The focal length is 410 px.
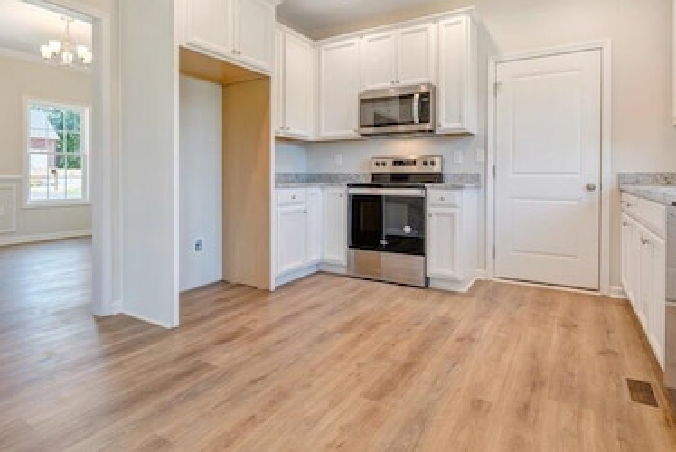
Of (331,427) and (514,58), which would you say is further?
(514,58)

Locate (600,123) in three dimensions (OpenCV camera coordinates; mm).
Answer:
(2136, -868, 3381)

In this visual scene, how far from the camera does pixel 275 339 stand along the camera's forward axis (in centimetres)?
259

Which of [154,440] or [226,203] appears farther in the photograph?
[226,203]

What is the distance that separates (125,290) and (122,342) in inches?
22.2

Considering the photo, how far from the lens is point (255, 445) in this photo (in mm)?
1620

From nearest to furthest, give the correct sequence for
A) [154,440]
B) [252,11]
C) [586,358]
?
[154,440] → [586,358] → [252,11]

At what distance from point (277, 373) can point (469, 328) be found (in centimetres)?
134

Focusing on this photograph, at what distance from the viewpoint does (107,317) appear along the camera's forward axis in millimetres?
2879

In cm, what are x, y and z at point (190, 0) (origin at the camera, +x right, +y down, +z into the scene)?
(-100, -153, 252)

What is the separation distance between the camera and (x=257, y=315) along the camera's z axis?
2993mm

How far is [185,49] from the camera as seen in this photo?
2.58 metres

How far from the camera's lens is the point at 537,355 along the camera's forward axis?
2.44 meters

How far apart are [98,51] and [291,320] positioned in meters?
2.33

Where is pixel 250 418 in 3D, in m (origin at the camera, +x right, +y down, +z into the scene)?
(-0.38, 0.78, 1.78)

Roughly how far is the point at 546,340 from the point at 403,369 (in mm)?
994

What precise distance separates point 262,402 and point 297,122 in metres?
2.79

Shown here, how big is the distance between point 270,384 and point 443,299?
1.81 metres

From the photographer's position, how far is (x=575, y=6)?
3.36m

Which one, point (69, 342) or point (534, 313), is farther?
point (534, 313)

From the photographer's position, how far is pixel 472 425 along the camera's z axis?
179 cm

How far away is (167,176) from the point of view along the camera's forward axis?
2590 millimetres

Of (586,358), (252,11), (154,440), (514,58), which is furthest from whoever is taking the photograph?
(514,58)
